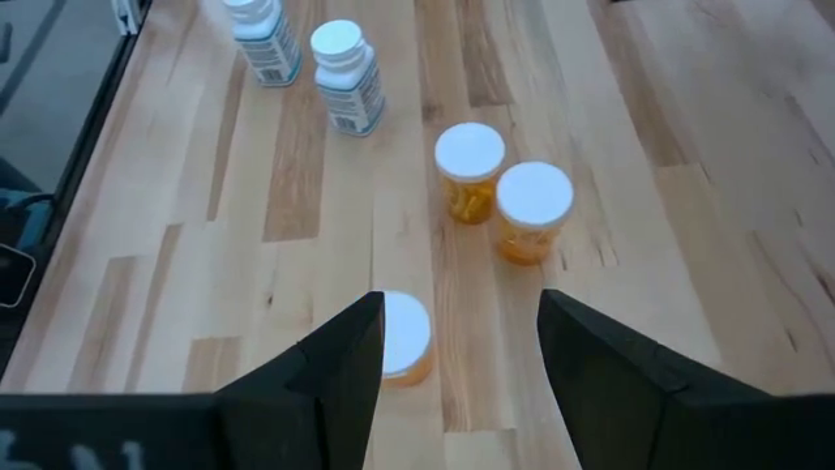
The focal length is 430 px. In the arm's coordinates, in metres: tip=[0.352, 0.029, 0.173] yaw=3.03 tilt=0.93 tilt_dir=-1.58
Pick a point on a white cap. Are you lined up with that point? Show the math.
White cap: pixel (535, 189)
Where the gripper would land if lowered vertically: (480, 423)
Offset right in the image ≈ 0.043 m
Offset up in the image ≈ 0.119 m
Image right, in the arm's axes = (cos(yaw), sin(yaw)) = (cos(3.03), sin(3.03)) = (-0.994, 0.111)
Image up, in the arm's axes = (-sin(yaw), cos(yaw)) = (-0.111, -0.994)
Move = offset right · image right + offset up · image up = 0.043 · (-0.994, 0.111) + 0.119 · (-0.111, -0.994) = (-0.056, -0.114) m
Target = tip + move = (0.352, 0.029) + (-0.056, -0.114) = (0.296, -0.085) m
Distance to move = √((-0.056)² + (-0.114)²) = 0.127 m
Lined up (within 0.02 m)? 0.127 ≥ 0.02, so no
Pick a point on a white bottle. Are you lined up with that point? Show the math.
White bottle: pixel (346, 59)
Where the gripper would land if lowered vertically: (480, 423)
Offset right in the image ≈ -0.081 m
Offset up in the image ≈ 0.239 m
Image right, in the arm's axes = (cos(yaw), sin(yaw)) = (cos(3.03), sin(3.03)) = (-0.994, 0.111)
Image up, in the arm's axes = (-sin(yaw), cos(yaw)) = (-0.111, -0.994)
Move = offset right · image right + offset up · image up = -0.081 · (-0.994, 0.111) + 0.239 · (-0.111, -0.994) = (0.054, -0.247) m
Target = tip + move = (0.352, 0.029) + (0.054, -0.247) = (0.406, -0.218) m
Distance to move = √(0.054² + (-0.247)²) = 0.253 m
Lined up (within 0.02 m)? 0.253 ≥ 0.02, so no
